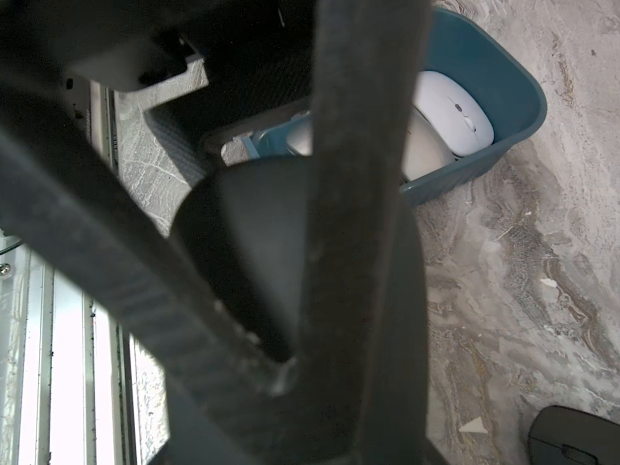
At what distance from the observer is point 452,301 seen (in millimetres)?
267

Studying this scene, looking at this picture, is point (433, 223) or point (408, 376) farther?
point (433, 223)

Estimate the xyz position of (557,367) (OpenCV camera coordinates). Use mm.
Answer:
(183, 94, 247)

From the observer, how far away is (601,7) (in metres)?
0.471

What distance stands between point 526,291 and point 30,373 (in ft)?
1.247

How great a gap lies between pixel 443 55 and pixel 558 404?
310 millimetres

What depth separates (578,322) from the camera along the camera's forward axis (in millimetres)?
264

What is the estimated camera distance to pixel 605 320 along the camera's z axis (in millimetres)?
266

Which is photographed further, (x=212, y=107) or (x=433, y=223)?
(x=433, y=223)

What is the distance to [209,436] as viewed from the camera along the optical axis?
6.4 centimetres

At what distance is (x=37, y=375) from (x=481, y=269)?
0.345m

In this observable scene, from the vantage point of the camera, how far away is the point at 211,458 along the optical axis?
0.209ft

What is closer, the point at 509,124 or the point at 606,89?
the point at 509,124

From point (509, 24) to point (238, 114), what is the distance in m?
0.487

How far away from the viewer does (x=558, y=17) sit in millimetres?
457

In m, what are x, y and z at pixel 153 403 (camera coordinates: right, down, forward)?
(-0.108, 0.110, 0.220)

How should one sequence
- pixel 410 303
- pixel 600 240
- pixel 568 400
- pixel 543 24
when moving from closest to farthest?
pixel 410 303, pixel 568 400, pixel 600 240, pixel 543 24

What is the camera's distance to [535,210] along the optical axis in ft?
1.024

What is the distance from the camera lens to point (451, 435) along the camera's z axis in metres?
0.221

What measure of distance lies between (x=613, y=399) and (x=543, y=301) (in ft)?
0.244

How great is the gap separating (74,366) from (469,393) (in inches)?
11.14

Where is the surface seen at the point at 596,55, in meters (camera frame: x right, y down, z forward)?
(0.342, -0.196, 0.423)

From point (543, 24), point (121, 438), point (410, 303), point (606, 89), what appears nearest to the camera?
point (410, 303)
